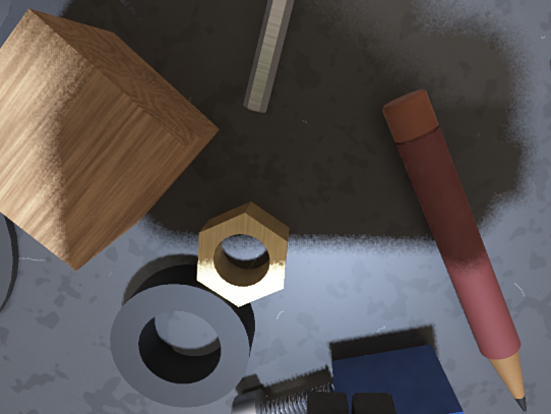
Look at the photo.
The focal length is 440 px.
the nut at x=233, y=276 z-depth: 174 millimetres.
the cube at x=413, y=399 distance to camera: 156 millimetres.
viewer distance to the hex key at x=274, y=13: 150 millimetres.
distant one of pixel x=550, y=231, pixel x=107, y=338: Pixel x=107, y=338.
